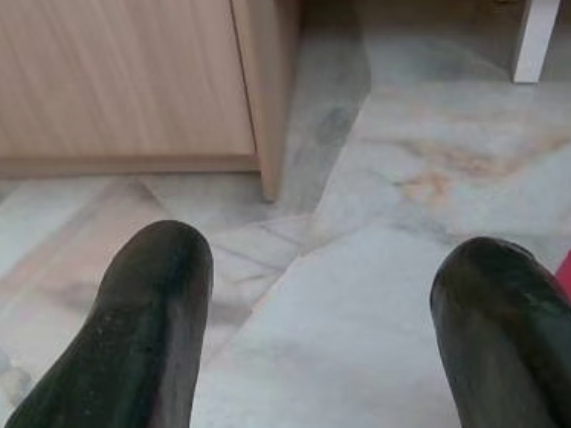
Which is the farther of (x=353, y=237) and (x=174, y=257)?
(x=353, y=237)

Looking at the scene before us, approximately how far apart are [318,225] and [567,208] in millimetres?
326

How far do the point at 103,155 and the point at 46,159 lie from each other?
85mm

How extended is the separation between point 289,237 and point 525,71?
0.465 meters

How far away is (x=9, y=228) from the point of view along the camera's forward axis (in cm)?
86.8

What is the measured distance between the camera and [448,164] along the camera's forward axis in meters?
0.881

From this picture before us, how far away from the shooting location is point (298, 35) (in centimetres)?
103.4

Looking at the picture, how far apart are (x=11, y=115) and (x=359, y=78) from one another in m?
0.535

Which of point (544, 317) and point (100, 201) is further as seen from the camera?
point (100, 201)

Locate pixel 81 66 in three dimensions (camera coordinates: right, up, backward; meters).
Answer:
(-0.235, 0.169, -0.716)

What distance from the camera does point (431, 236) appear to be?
80.0 cm

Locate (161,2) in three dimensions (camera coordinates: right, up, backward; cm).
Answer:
(-12.9, 21.7, -64.6)

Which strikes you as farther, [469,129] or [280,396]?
[469,129]

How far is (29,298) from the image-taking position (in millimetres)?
784

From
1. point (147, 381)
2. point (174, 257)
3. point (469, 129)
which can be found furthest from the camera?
point (469, 129)

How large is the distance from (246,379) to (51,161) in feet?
1.345

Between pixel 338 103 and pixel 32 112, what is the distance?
455mm

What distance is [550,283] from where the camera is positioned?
0.271 feet

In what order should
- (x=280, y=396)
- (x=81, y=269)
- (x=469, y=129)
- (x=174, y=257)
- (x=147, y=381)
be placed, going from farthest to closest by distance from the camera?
(x=469, y=129) > (x=81, y=269) > (x=280, y=396) > (x=174, y=257) > (x=147, y=381)

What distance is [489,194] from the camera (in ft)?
2.752

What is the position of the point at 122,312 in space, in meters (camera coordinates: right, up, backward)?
(-0.019, -0.011, -0.071)

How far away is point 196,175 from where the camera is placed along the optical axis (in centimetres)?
90.5

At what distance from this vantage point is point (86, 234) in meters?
0.847
